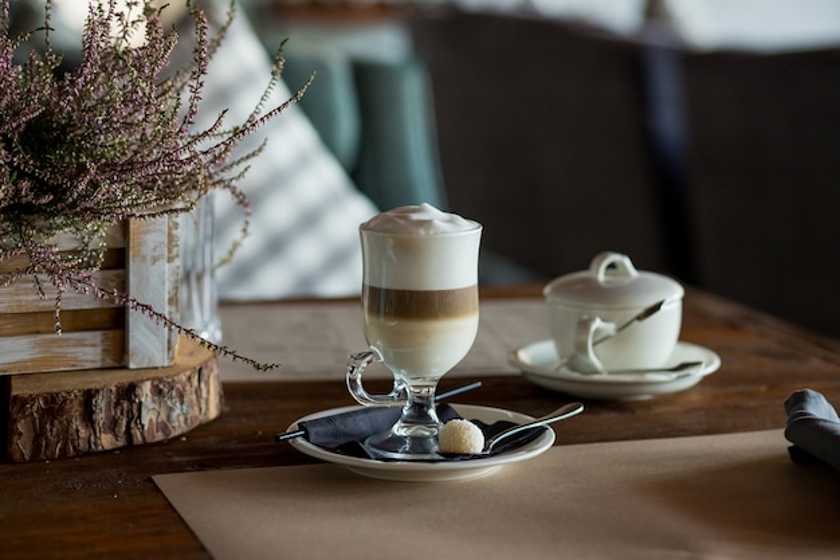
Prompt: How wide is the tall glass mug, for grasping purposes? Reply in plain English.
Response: I'd put it at 7.0 cm.

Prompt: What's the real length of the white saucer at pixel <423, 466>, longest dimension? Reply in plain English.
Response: around 15.0 cm

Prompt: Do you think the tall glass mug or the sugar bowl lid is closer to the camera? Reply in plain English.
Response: The tall glass mug.

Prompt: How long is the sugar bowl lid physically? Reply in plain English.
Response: Around 9.9 cm, longest side.

